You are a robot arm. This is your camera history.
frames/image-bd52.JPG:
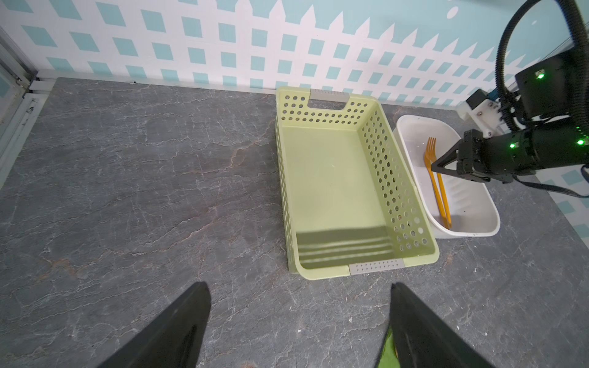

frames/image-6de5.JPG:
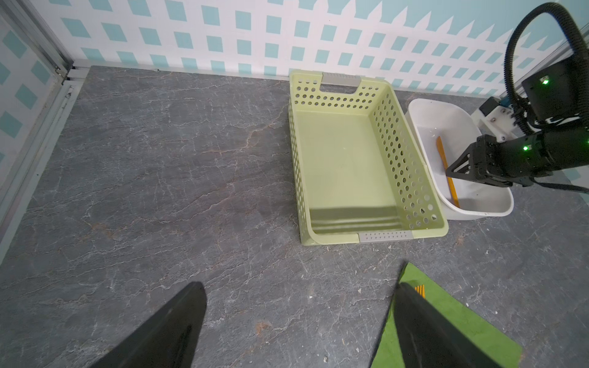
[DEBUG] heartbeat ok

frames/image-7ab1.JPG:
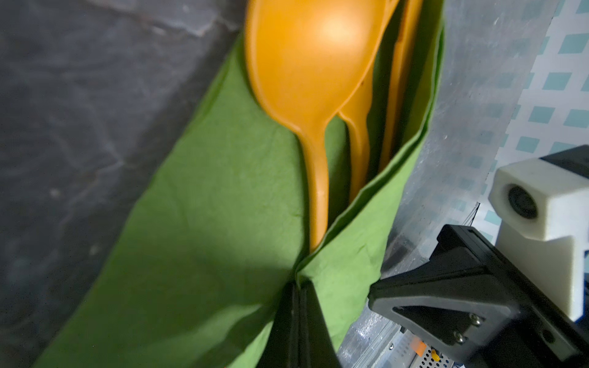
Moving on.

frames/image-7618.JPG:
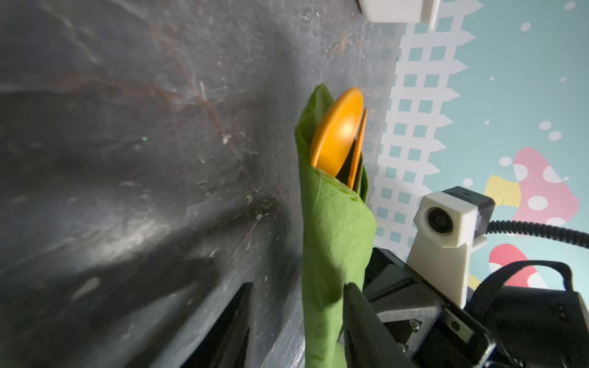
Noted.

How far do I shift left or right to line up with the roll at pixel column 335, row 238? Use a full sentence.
The arm's lateral step to align the jaws with the roll at pixel column 335, row 238 is 0.017 metres to the right.
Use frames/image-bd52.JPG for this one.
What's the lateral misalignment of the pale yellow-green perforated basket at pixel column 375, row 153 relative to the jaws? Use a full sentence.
Centering the tool tip on the pale yellow-green perforated basket at pixel column 375, row 153 calls for a sideways translation of 0.160 metres to the right.
